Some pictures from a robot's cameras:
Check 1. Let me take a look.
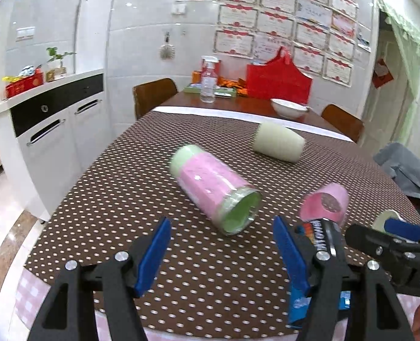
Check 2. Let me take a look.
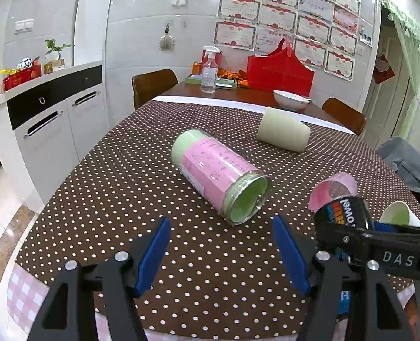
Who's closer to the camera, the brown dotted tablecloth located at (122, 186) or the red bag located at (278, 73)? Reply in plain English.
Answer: Going with the brown dotted tablecloth.
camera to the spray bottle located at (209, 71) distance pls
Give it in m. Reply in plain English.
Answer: Looks like 0.741 m.
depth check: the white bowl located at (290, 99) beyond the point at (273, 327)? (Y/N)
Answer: Y
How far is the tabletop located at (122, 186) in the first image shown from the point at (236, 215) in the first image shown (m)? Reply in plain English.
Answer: Close to 0.189 m.
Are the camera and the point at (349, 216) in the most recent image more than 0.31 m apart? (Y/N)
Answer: N
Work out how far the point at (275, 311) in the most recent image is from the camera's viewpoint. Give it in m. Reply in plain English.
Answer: 0.126 m.
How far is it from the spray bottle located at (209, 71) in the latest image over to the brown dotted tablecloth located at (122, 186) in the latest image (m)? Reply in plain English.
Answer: About 0.686 m.
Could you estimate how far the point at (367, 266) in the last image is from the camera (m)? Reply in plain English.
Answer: It's roughly 0.053 m from the lens.
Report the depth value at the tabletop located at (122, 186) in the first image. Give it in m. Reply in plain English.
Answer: Approximately 0.286 m.
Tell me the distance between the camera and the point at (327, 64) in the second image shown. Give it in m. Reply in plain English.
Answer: It's 1.021 m away.
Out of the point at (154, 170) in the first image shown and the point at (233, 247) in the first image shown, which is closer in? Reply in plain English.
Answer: Closer: the point at (233, 247) in the first image shown
